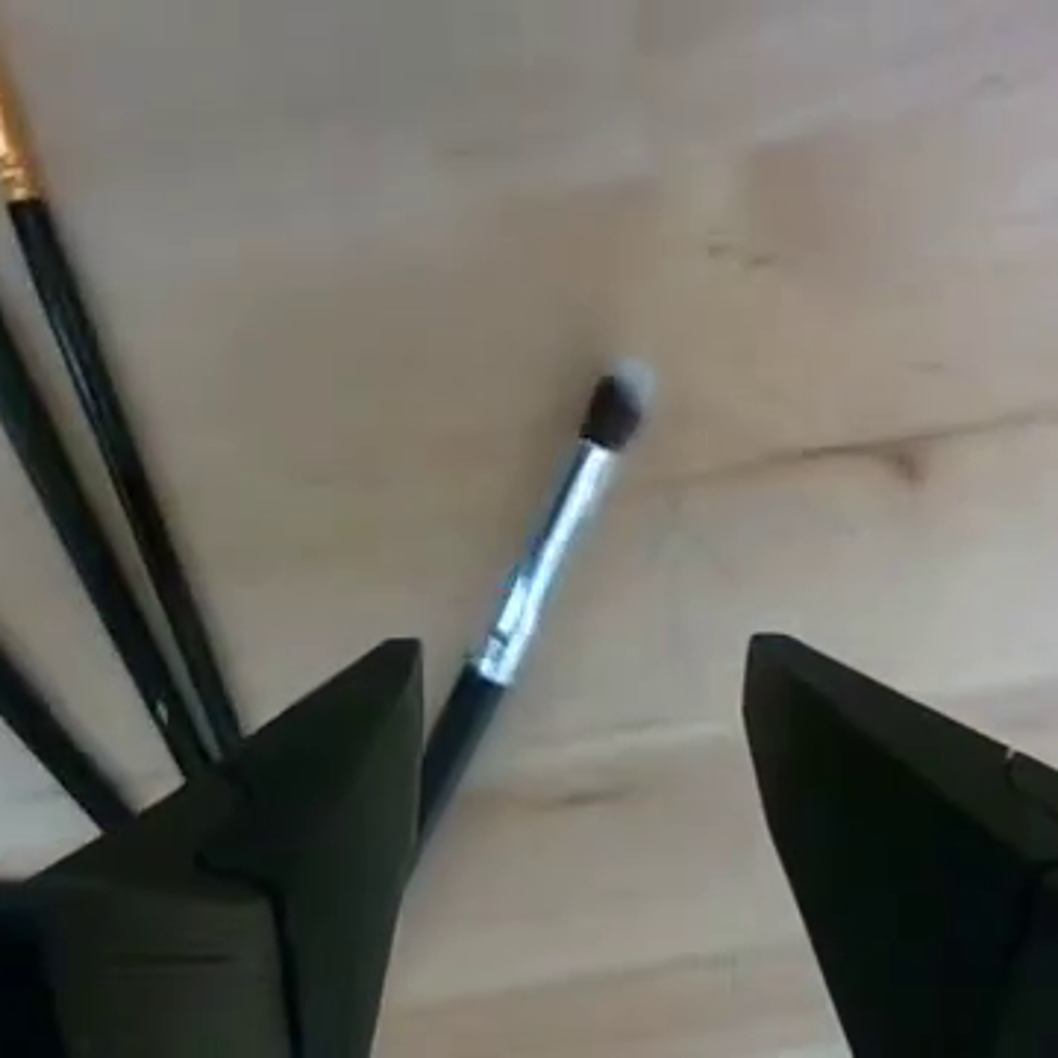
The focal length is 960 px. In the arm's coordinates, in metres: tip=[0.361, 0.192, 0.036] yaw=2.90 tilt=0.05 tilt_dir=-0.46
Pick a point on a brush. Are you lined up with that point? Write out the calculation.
Brush: pixel (621, 398)
Spot straight below the gripper: (596, 540)
Offset right in the image: about 0.003 m
Offset up in the image: about 0.024 m
Image right, in the arm's axes = (cos(yaw), sin(yaw)) = (cos(2.90), sin(2.90)) = (-0.971, 0.239)
Image up, in the arm's axes = (-sin(yaw), cos(yaw)) = (-0.239, -0.971)
Move = offset right * image right + offset up * image up = 0.003 * (-0.971, 0.239) + 0.024 * (-0.239, -0.971) = (-0.009, -0.023) m
Goal = tip + move = (0.361, 0.192) + (-0.009, -0.023) = (0.352, 0.169) m
Length of the move = sqrt((-0.009)^2 + (-0.023)^2) = 0.025 m
Lined up (within 0.02 m)? 0.025 >= 0.02, so no
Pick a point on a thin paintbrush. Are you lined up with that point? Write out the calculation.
Thin paintbrush: pixel (13, 171)
Spot straight below the gripper: (596, 540)
Offset right in the image: about -0.083 m
Offset up in the image: about 0.055 m
Image right, in the arm's axes = (cos(yaw), sin(yaw)) = (cos(2.90), sin(2.90)) = (-0.971, 0.239)
Image up, in the arm's axes = (-sin(yaw), cos(yaw)) = (-0.239, -0.971)
Move = offset right * image right + offset up * image up = -0.083 * (-0.971, 0.239) + 0.055 * (-0.239, -0.971) = (0.067, -0.073) m
Goal = tip + move = (0.361, 0.192) + (0.067, -0.073) = (0.428, 0.119) m
Length of the move = sqrt(0.067^2 + (-0.073)^2) = 0.099 m
Lined up (within 0.02 m)? 0.099 >= 0.02, so no
